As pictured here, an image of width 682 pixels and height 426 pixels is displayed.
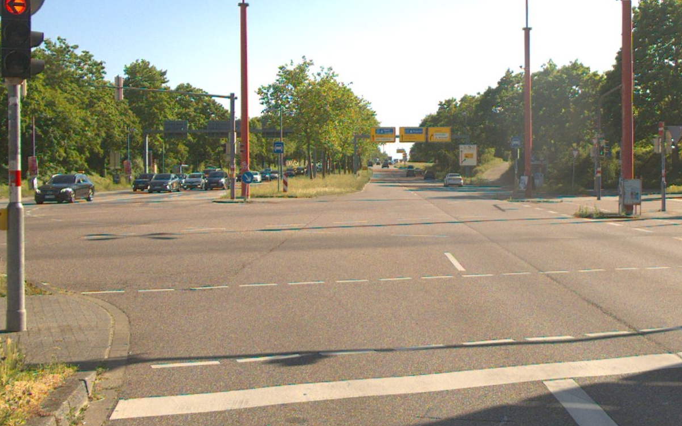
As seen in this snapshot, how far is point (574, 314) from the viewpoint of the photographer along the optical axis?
401 inches

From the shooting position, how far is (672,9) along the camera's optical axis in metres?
66.8

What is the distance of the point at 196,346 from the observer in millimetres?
8301

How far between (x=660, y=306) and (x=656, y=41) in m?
60.3

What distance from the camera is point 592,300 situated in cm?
1126

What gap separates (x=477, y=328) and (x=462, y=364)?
1.83m

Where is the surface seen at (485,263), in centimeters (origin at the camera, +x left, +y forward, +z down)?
(-249, 1575, 83)

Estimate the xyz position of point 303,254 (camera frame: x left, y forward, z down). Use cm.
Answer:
(68, 1714, 74)

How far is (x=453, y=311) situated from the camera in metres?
10.3

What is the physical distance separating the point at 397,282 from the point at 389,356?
5.29 m

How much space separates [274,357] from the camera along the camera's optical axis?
306 inches

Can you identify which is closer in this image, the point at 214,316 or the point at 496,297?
the point at 214,316

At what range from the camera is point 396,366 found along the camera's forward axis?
7.44 meters

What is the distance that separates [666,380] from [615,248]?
40.3ft

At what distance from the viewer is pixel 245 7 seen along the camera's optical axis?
165 ft

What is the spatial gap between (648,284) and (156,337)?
731 centimetres

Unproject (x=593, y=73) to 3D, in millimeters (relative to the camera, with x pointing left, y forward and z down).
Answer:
(-20591, 73404, -10834)

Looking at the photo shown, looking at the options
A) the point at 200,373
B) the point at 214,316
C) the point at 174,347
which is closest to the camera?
the point at 200,373

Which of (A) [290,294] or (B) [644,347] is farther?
(A) [290,294]

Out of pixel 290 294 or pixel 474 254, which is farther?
pixel 474 254

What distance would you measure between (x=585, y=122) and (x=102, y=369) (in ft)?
236

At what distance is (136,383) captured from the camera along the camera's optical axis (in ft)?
22.5

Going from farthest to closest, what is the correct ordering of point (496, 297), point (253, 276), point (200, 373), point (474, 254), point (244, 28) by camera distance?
point (244, 28) → point (474, 254) → point (253, 276) → point (496, 297) → point (200, 373)
